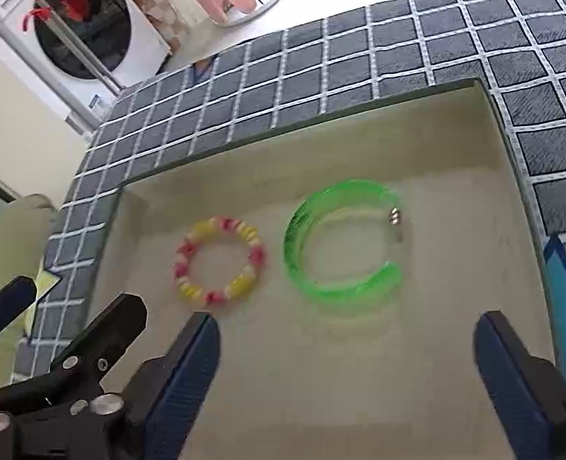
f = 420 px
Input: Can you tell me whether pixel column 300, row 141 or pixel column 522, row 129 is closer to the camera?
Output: pixel column 522, row 129
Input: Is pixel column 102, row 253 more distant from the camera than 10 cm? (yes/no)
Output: yes
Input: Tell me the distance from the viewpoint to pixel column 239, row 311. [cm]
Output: 25.3 cm
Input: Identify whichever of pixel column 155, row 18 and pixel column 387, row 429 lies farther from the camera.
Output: pixel column 155, row 18
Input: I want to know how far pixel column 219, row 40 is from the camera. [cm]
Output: 169.6 cm
